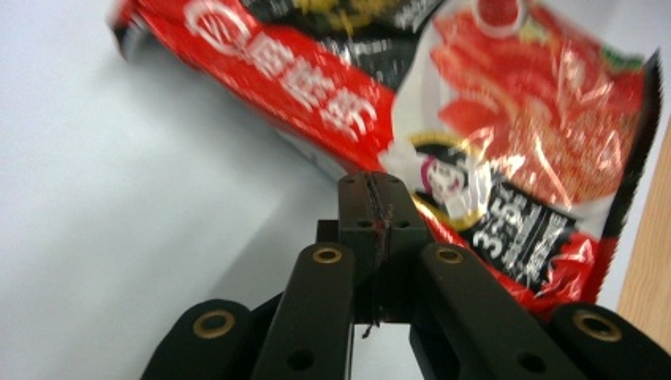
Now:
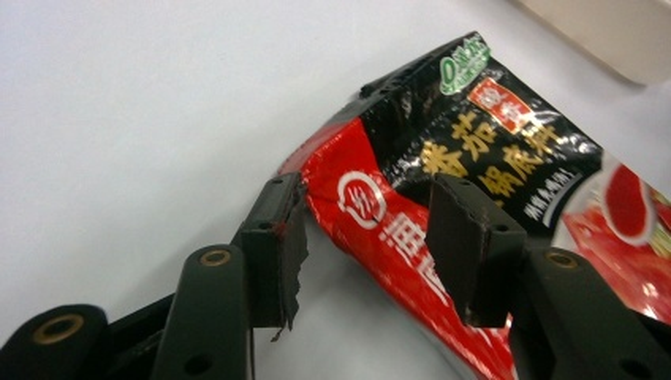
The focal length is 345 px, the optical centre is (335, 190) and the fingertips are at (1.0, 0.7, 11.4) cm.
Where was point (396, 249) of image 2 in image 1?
[257, 66]
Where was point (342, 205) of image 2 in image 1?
[191, 27]
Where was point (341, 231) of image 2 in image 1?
[188, 49]
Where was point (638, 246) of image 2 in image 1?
[505, 37]
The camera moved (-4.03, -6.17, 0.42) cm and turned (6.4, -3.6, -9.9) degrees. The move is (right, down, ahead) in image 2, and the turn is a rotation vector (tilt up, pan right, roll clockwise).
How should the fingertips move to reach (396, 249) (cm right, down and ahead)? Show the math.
In image 1: (257, 66)
Lens distortion: small
With the camera's turn undone = (257, 66) rotated by (-6.4, 3.6, 9.9) degrees = (300, 100)
Disparity in y = 100 − 249 = -149 px
Pixels from centre = 100 − 190 = -90 px
Depth = (focal length × move down − pixels from centre × move ahead) ÷ disparity = (345 × (-6.17) − (-90) × 0.42) ÷ (-149) = (-2128.65 − (-37.8)) ÷ (-149) = -2090.85 ÷ (-149) = 14.0 cm
Right of the camera = (x − centre x) × depth ÷ focal length = (396 − 335) × 14.0 ÷ 345 = 2.5 cm
Down from the camera = (y − centre y) × depth ÷ focal length = (249 − 190) × 14.0 ÷ 345 = 2.4 cm
From the fingertips = (right, down, depth) − fingertips = (2.5, 2.4, 14.0) − (1.0, 0.7, 11.4) = (1.5, 1.7, 2.6) cm
Would closing now pinch that exact spot? no
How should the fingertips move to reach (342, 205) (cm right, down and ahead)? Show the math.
In image 1: (191, 27)
Lens distortion: small
With the camera's turn undone = (191, 27) rotated by (-6.4, 3.6, 9.9) degrees = (246, 56)
Disparity in y = 56 − 205 = -149 px
Pixels from centre = 56 − 190 = -134 px
Depth = (focal length × move down − pixels from centre × move ahead) ÷ disparity = (345 × (-6.17) − (-134) × 0.42) ÷ (-149) = (-2128.65 − (-56.28)) ÷ (-149) = -2072.37 ÷ (-149) = 13.9 cm
Right of the camera = (x − centre x) × depth ÷ focal length = (342 − 335) × 13.9 ÷ 345 = 0.3 cm
Down from the camera = (y − centre y) × depth ÷ focal length = (205 − 190) × 13.9 ÷ 345 = 0.6 cm
From the fingertips = (right, down, depth) − fingertips = (0.3, 0.6, 13.9) − (1.0, 0.7, 11.4) = (-0.7, -0.1, 2.5) cm
Would closing now pinch that exact spot? no
